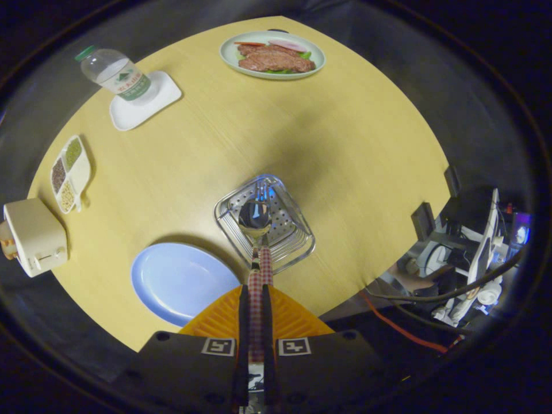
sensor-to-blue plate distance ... 10.5 in
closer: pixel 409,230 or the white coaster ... The white coaster
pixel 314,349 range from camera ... 2.2 in
